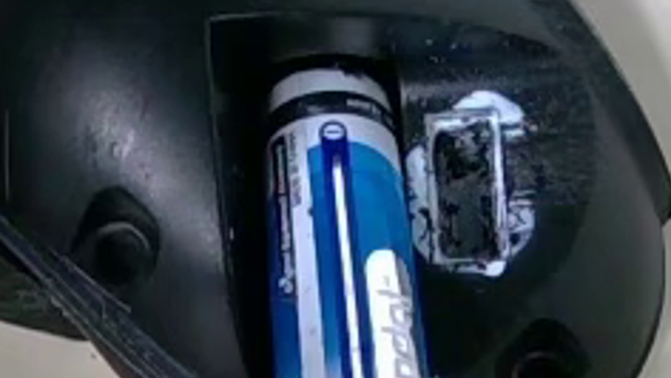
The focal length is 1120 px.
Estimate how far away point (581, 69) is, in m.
0.112
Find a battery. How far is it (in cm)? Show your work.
Pixel: (348, 351)
Edges: (273, 326), (415, 316)
Span in pixels = √((415 − 273)² + (326 − 316)²) = 142 px
Physical span ≈ 1.3 cm
Distance from the camera = focal length × physical span ÷ span in pixels = 1120 × 1.3 ÷ 142 = 10.3 cm
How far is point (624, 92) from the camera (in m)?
0.114
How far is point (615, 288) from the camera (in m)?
0.116
